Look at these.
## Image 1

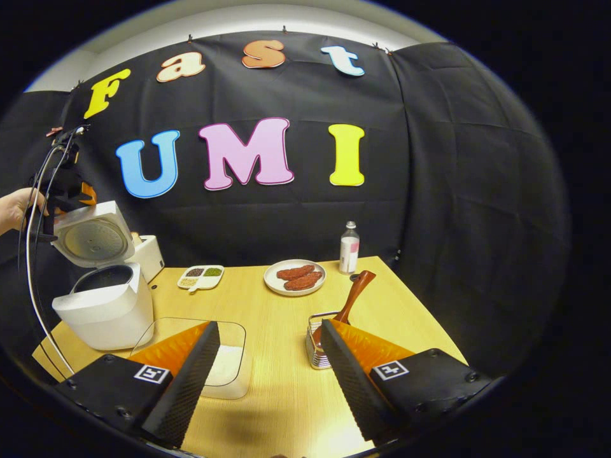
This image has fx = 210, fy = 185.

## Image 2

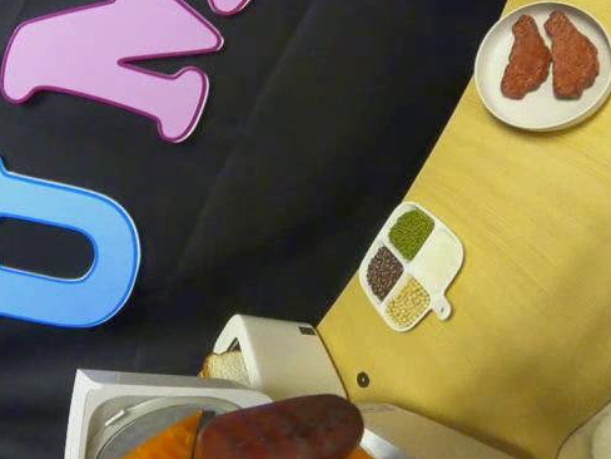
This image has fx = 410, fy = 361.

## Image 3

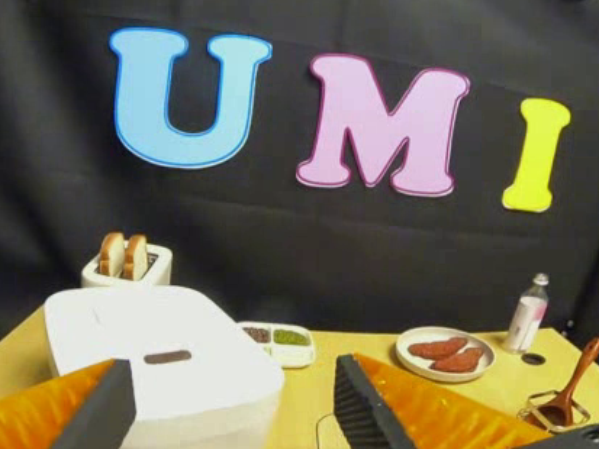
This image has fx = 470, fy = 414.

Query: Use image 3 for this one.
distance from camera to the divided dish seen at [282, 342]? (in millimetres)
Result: 862 mm.
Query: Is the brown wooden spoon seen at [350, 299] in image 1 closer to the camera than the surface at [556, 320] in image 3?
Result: Yes.
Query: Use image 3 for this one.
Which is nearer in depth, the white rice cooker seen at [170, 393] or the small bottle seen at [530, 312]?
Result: The white rice cooker.
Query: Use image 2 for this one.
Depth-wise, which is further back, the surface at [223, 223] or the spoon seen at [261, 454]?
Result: The surface at [223, 223].
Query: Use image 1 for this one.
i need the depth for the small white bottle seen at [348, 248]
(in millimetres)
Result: 643 mm.
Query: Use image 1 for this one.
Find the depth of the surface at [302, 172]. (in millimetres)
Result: 783 mm.
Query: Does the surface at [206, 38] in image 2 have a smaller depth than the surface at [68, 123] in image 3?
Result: Yes.
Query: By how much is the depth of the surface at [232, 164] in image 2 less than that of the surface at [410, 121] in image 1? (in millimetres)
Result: 266 mm.
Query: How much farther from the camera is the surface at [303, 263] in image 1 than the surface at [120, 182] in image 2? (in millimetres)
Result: 205 mm.
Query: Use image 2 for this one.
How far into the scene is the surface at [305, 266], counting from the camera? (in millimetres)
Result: 677 mm.
